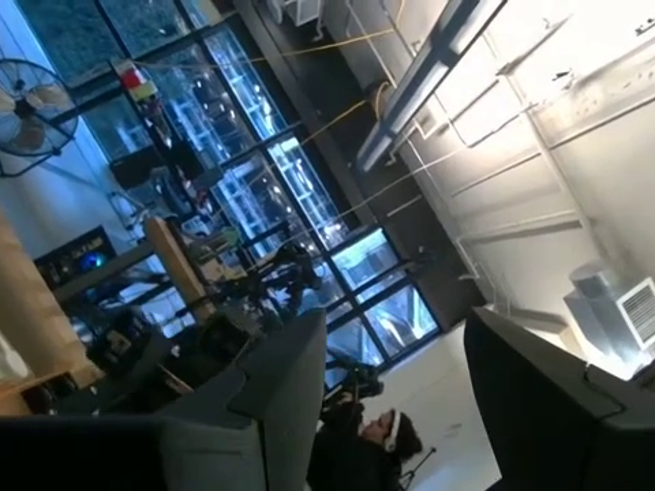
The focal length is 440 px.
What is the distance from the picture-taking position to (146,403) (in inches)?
16.47

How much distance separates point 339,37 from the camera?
4.541 meters

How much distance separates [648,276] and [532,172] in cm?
105.2

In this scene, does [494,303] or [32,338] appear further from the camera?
[494,303]

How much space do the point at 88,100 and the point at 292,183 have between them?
74.78 inches

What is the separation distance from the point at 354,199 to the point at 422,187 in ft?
2.645

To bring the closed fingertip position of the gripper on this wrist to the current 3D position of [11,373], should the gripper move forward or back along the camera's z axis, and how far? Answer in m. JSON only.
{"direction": "forward", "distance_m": 0.385}

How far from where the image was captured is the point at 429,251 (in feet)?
15.518

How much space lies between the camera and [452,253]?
474.5cm

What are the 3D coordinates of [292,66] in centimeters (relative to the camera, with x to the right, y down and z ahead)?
(-33.7, -179.3, 446.9)

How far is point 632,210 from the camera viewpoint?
2529 mm

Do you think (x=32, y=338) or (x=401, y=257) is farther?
(x=401, y=257)

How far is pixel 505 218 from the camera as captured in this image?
377.8 cm

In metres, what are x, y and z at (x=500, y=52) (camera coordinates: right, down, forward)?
(1.132, -1.265, 2.809)

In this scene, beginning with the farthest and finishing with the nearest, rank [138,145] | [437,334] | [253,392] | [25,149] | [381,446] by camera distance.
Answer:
[437,334]
[138,145]
[25,149]
[381,446]
[253,392]

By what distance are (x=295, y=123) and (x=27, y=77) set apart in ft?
7.166

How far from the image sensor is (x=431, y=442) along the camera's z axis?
420.8 centimetres

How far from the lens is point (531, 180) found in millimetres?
3236

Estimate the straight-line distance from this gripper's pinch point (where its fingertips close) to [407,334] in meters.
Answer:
4.618

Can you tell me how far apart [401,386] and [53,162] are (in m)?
3.568

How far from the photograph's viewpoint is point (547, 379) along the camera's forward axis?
6.6cm

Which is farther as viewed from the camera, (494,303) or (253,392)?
(494,303)

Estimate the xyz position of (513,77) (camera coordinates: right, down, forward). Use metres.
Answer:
(1.232, -1.113, 2.826)

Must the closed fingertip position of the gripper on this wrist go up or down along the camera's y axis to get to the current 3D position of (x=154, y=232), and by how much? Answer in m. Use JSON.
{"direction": "up", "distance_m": 0.071}

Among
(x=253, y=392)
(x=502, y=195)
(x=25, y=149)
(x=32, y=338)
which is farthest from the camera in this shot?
(x=502, y=195)

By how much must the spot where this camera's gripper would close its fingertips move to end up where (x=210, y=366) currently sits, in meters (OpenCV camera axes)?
(-0.129, 0.095, 0.321)

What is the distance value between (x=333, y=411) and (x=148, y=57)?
12.379ft
